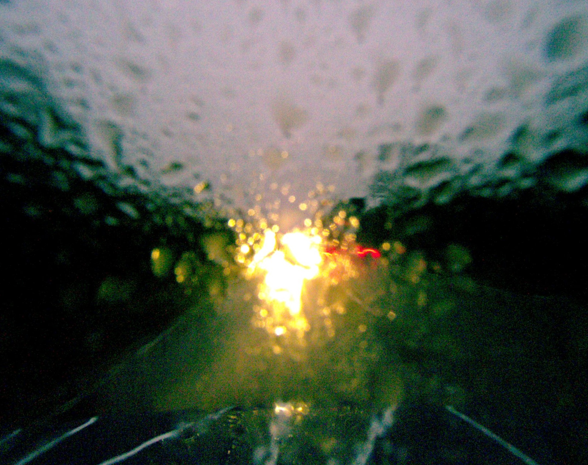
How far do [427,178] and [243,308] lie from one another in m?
27.8

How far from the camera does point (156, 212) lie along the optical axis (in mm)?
23998

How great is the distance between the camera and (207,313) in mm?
7501

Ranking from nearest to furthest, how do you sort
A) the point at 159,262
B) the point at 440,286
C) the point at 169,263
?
1. the point at 440,286
2. the point at 159,262
3. the point at 169,263

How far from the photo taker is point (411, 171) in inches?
1133

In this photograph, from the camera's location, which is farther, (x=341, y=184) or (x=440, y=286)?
(x=341, y=184)

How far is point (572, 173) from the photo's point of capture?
1174cm

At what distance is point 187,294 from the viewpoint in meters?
10.3

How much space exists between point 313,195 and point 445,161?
2118 cm

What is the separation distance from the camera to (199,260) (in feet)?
76.1

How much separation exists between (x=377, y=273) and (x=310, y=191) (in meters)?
6.00

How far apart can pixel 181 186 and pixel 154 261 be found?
72.7 feet

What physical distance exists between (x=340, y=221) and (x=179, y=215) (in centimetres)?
1328

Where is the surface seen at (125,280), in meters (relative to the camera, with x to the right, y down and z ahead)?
(-6.85, 1.93, 12.72)

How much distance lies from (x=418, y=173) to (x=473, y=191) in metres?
14.7

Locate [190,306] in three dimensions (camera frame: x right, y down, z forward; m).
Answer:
(-2.82, 1.99, 8.52)

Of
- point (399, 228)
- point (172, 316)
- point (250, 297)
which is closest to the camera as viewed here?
point (172, 316)

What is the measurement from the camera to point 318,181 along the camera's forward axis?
710 inches

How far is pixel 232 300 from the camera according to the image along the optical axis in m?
9.09

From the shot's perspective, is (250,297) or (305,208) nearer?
(250,297)

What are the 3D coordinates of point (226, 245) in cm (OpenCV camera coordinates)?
(-720, 142, 3372)

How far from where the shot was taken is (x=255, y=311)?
757 cm
